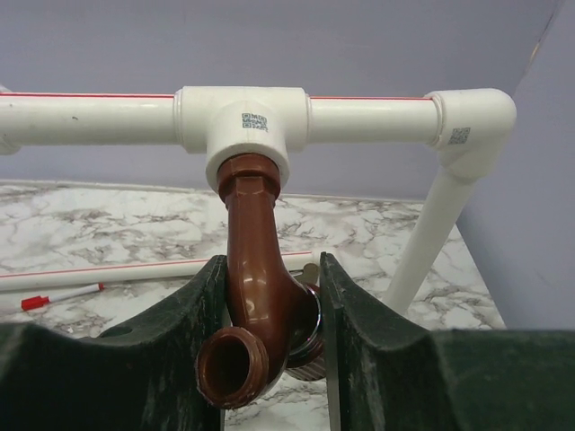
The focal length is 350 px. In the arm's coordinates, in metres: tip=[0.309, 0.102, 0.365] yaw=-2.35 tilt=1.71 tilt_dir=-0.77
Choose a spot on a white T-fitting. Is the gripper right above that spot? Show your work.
White T-fitting: at (225, 121)
Going straight down, the gripper lands at: (276, 264)
Offset right in the image: about -0.024 m
Offset up in the image: about 0.046 m
Image right, in the arm's axes = (cos(yaw), sin(yaw)) = (cos(-2.35), sin(-2.35)) = (-0.703, -0.711)
Image up, in the arm's axes = (-sin(yaw), cos(yaw)) = (0.711, -0.703)
Move = offset right * image right + offset up * image up = -0.024 * (-0.703, -0.711) + 0.046 * (0.711, -0.703) = (0.050, -0.015) m
New position = tip + move = (0.309, 0.102) + (0.050, -0.015) = (0.359, 0.087) m
Length of the move = sqrt(0.050^2 + (-0.015)^2) = 0.052 m
Lined up (within 0.02 m)? 0.052 >= 0.02, so no
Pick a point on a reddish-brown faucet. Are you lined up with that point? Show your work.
Reddish-brown faucet: at (274, 336)
Going straight down, the gripper lands at: (276, 264)
Offset right in the image: about 0.000 m
Offset up in the image: about -0.045 m
Image right, in the arm's axes = (cos(yaw), sin(yaw)) = (cos(-2.35), sin(-2.35)) = (-0.703, -0.711)
Image up, in the arm's axes = (-sin(yaw), cos(yaw)) = (0.711, -0.703)
Move = offset right * image right + offset up * image up = 0.000 * (-0.703, -0.711) + (-0.045) * (0.711, -0.703) = (-0.032, 0.032) m
New position = tip + move = (0.309, 0.102) + (-0.032, 0.032) = (0.277, 0.134) m
Length of the move = sqrt((-0.032)^2 + 0.032^2) = 0.045 m
Lined up (within 0.02 m)? 0.045 >= 0.02, so no
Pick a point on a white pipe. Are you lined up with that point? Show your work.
White pipe: at (450, 192)
Going straight down, the gripper lands at: (276, 264)
Offset right in the image: about 0.113 m
Offset up in the image: about 0.085 m
Image right, in the arm's axes = (cos(yaw), sin(yaw)) = (cos(-2.35), sin(-2.35)) = (-0.703, -0.711)
Image up, in the arm's axes = (-sin(yaw), cos(yaw)) = (0.711, -0.703)
Move = offset right * image right + offset up * image up = 0.113 * (-0.703, -0.711) + 0.085 * (0.711, -0.703) = (-0.019, -0.140) m
New position = tip + move = (0.309, 0.102) + (-0.019, -0.140) = (0.290, -0.038) m
Length of the move = sqrt((-0.019)^2 + (-0.140)^2) = 0.141 m
Lined up (within 0.02 m)? 0.141 >= 0.02, so no
